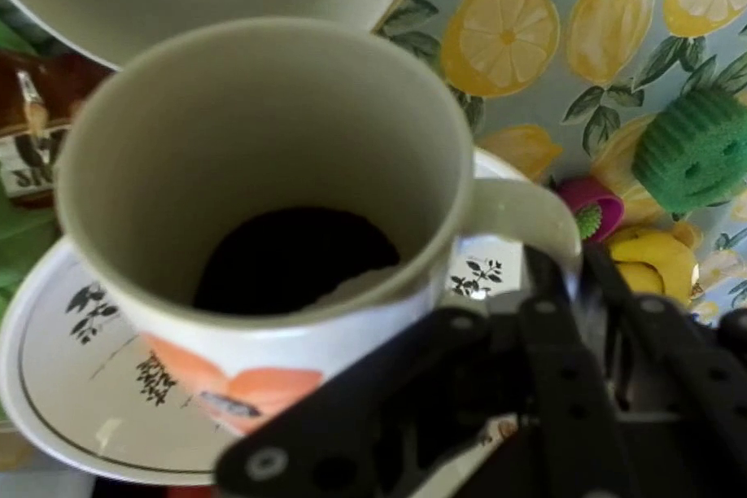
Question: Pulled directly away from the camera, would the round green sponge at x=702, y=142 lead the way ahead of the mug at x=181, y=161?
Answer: yes

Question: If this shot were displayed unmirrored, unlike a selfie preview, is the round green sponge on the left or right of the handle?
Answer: right

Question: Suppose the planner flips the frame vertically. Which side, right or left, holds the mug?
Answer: left

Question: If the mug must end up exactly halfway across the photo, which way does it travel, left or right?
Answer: right

